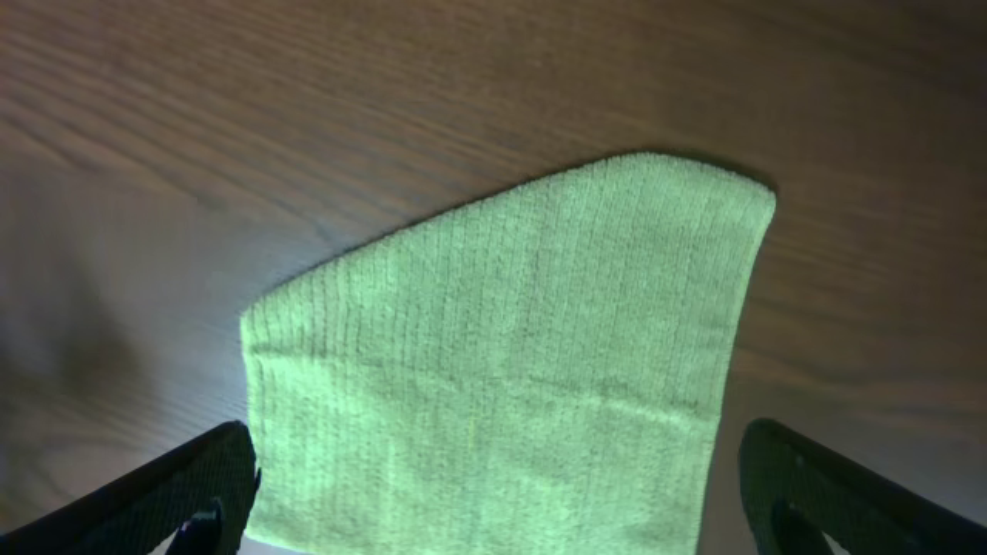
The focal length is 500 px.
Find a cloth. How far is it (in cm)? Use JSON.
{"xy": [488, 363], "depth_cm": 32.0}
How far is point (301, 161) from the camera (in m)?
0.307
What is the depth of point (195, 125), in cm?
30.9
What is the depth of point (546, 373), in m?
0.318
